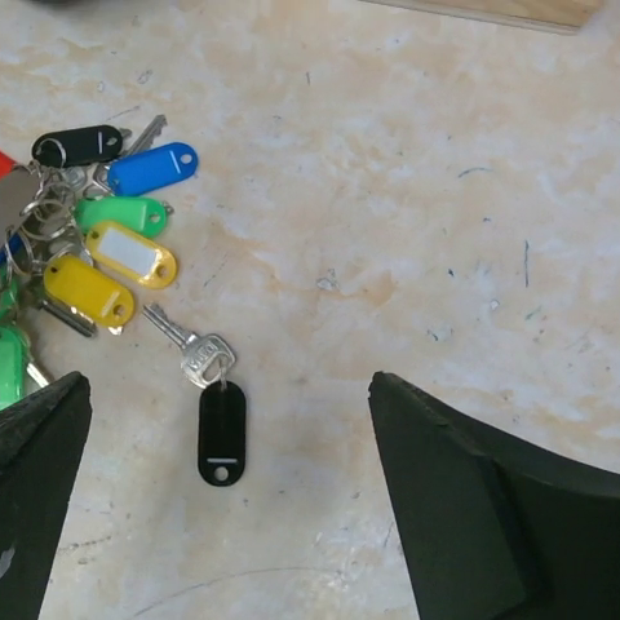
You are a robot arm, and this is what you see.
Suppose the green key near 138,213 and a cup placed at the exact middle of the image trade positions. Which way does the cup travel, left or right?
left
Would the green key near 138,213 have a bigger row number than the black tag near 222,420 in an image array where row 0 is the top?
no
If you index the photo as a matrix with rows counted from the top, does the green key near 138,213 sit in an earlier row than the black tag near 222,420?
yes
